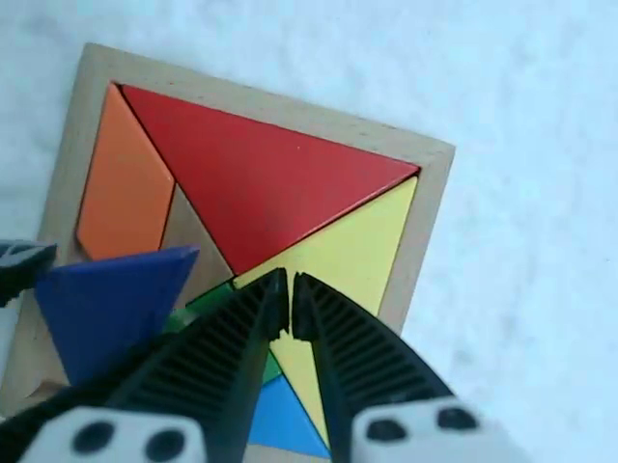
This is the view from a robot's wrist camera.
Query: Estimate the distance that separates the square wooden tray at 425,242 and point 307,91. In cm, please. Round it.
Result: Straight line: 6cm.
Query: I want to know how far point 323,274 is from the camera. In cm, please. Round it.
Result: It's about 14cm away.
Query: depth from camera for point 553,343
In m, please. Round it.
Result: Roughly 0.15m from the viewpoint.
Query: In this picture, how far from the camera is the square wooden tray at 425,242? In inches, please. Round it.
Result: The camera is 6in from the square wooden tray at 425,242.
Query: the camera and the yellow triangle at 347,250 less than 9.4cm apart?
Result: No.
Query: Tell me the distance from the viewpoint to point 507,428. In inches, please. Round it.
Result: Depth: 6in.
